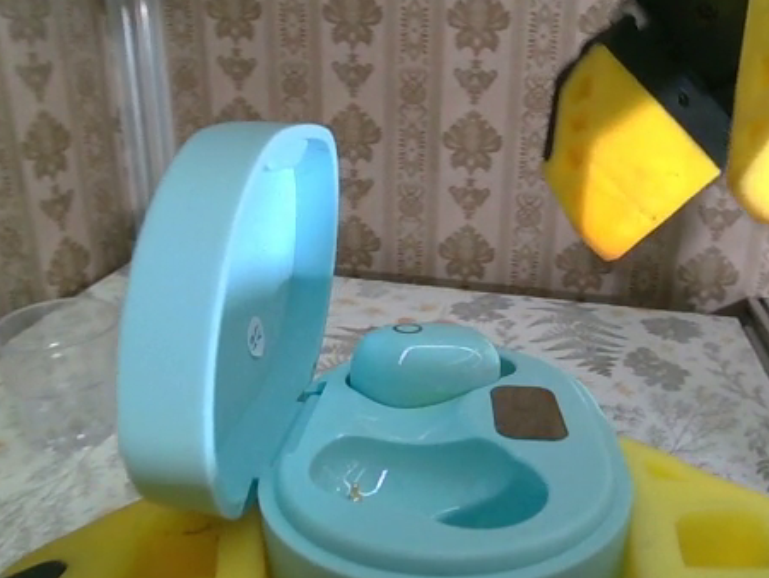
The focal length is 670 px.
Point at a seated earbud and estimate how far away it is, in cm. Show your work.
Position in the image: (407, 365)
Endpoints: (351, 365), (499, 365)
Size in the image = 499 - 351 = 148 px
Physical size ~ 2.0 cm
Distance from the camera = focal length * physical size / size in the image = 670 * 2.0 / 148 = 9.1 cm
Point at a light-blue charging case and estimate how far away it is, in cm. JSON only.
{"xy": [419, 527], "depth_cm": 5.8}
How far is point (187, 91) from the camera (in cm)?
80.3
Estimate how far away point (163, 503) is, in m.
0.061
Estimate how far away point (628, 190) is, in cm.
19.3
